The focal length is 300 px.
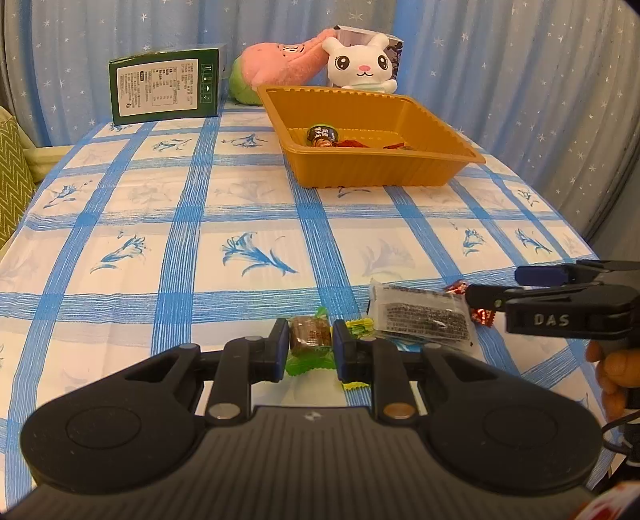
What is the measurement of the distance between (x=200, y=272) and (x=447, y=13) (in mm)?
898

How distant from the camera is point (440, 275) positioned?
25.6 centimetres

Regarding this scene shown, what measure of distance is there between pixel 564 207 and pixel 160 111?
1442mm

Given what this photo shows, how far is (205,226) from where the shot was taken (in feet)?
0.856

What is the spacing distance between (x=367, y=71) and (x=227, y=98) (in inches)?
11.86

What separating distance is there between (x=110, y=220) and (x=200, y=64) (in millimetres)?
321

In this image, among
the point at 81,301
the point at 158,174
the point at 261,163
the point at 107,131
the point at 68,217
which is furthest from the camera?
the point at 107,131

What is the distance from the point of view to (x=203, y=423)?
5.6cm

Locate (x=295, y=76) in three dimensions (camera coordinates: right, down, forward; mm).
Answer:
(-34, -352, 520)

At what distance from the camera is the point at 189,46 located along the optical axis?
46.0 centimetres

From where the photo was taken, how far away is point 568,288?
13.3 cm

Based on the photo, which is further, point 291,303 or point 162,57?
point 162,57

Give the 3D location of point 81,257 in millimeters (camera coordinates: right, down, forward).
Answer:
(-208, 3, 210)

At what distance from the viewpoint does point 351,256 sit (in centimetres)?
25.9

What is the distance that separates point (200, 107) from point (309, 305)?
0.424 metres

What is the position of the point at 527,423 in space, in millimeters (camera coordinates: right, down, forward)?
(48, 38, 45)

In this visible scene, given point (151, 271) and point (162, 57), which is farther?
point (162, 57)

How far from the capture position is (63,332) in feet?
0.513

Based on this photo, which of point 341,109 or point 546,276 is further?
point 341,109

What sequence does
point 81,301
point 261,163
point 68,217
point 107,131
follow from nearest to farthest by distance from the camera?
point 81,301 → point 68,217 → point 261,163 → point 107,131

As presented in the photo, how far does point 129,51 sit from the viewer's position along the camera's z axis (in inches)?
25.13

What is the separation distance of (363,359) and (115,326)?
6.88 inches

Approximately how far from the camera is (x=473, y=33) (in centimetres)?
57.5
